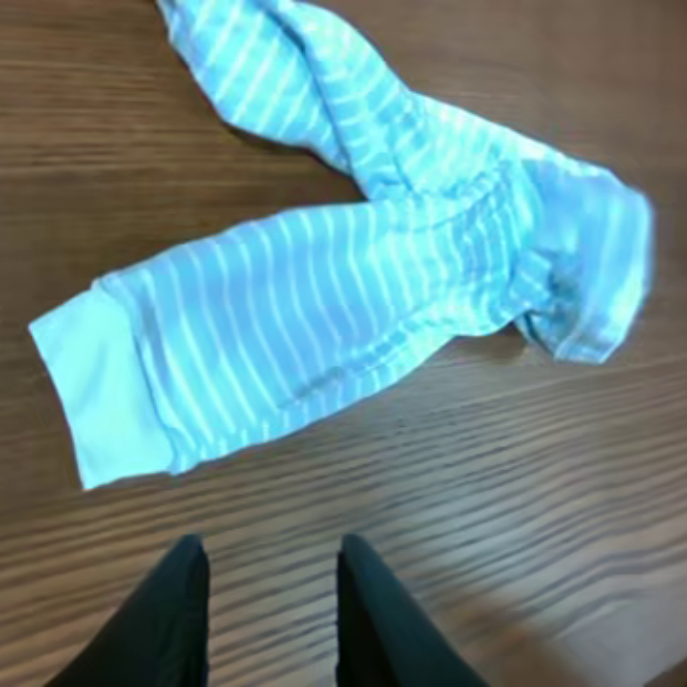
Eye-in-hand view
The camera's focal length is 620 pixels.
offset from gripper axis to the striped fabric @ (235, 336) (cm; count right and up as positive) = (-1.6, -3.2)
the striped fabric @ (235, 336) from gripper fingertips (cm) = 15.3
